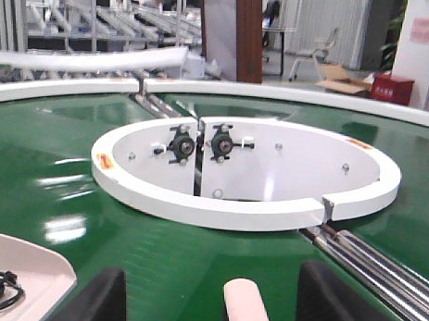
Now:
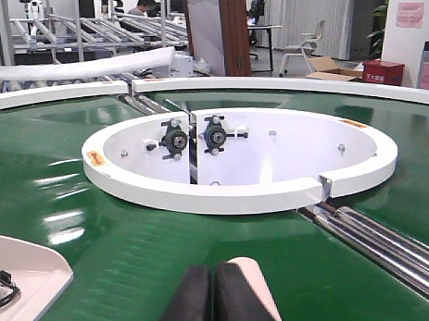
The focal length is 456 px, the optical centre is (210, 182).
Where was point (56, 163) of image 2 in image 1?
[64, 161]
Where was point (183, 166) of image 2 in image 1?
[189, 171]
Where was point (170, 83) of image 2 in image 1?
[181, 86]
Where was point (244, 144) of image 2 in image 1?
[249, 155]
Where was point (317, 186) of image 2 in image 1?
[320, 208]
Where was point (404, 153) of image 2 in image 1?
[406, 178]
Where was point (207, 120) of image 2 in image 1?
[215, 128]
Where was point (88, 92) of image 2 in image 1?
[100, 88]
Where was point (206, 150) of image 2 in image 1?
[212, 157]
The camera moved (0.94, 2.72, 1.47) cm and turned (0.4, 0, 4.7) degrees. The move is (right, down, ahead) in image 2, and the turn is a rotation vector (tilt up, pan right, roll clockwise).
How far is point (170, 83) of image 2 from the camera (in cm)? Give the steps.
Same point in image 1: (181, 86)
Lens distortion: small
Corrected for the turn = (181, 86) rotated by (-0.4, 0, -4.7) degrees = (173, 92)
Shift in y = 92 - 83 = 9 px, too small to triangulate
Estimated depth ≈ 166.5 cm
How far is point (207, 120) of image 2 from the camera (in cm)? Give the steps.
Same point in image 1: (215, 128)
Lens distortion: small
Corrected for the turn = (215, 128) rotated by (-0.4, 0, -4.7) degrees = (211, 131)
Shift in y = 131 - 120 = 11 px
Pixels from centre = 131 - 182 = -51 px
Depth = (focal length × move down - pixels from centre × move ahead) / shift = (456 × 2.72 - (-51) × 1.47) / 11 = (1240.32 - (-74.97)) / 11 = 1315.29 / 11 = 119.6 cm
